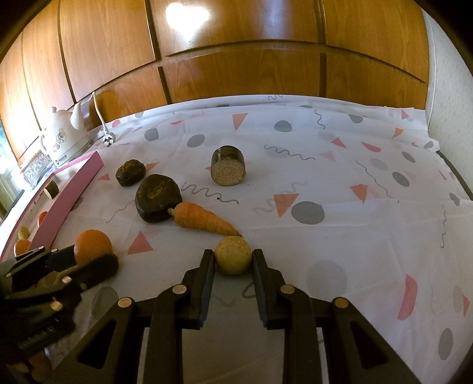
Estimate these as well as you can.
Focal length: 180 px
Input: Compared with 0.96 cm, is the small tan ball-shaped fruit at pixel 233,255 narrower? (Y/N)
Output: N
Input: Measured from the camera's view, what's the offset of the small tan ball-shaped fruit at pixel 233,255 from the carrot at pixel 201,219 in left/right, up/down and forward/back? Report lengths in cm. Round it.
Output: 2 cm to the right, 2 cm down and 3 cm back
